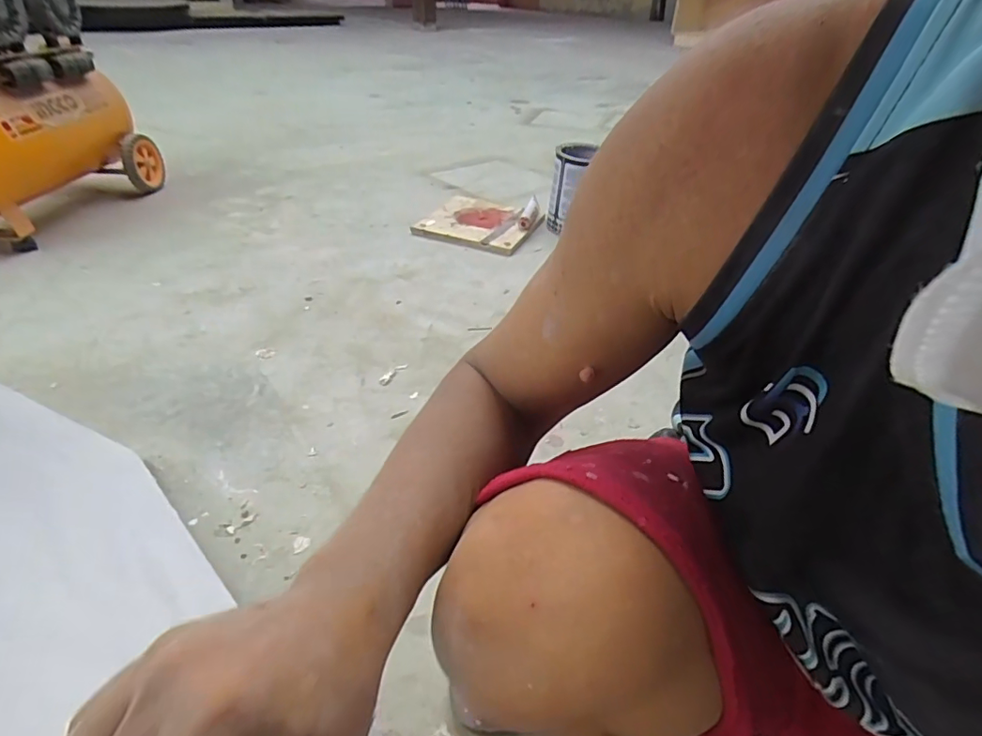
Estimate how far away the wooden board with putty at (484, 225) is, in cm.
146.1
